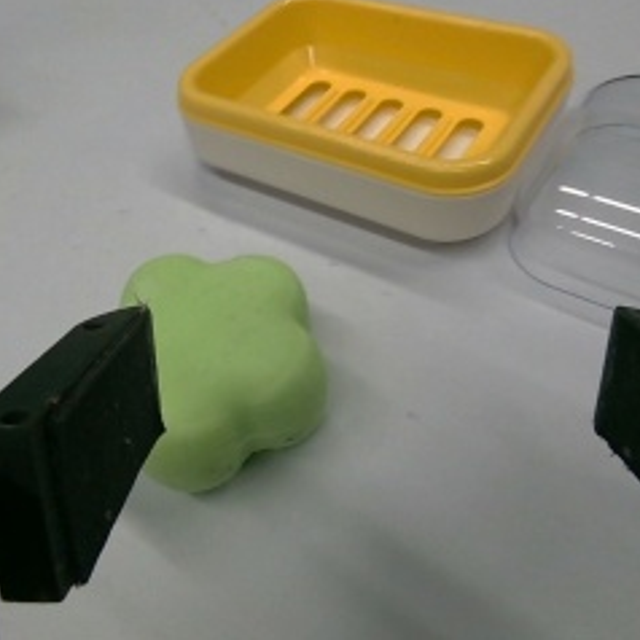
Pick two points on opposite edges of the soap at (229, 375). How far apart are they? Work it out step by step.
Real size ≈ 5.5 cm
Edge pixels: (213, 261), (242, 466)
Size in the image = √((242 - 213)² + (466 - 261)²) = 207 px
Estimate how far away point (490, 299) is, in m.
0.18
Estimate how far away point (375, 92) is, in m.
0.24
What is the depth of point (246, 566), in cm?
14.2
